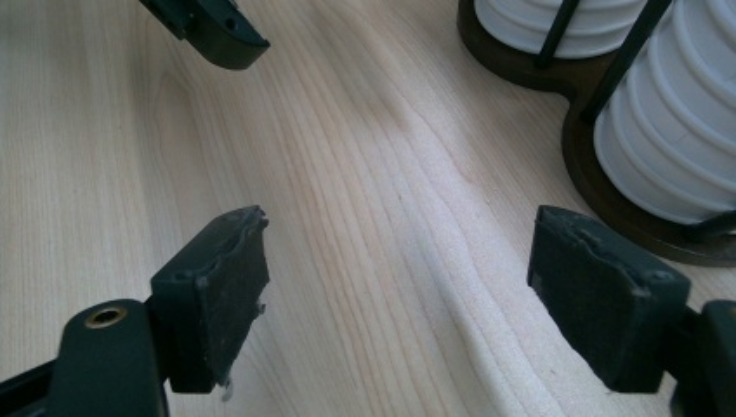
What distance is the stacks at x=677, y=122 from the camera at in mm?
It's 122 mm away.
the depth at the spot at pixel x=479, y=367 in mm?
Approximately 148 mm.
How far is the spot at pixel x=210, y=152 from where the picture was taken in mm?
It's 204 mm away.
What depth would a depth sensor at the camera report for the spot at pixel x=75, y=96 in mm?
Depth: 232 mm.
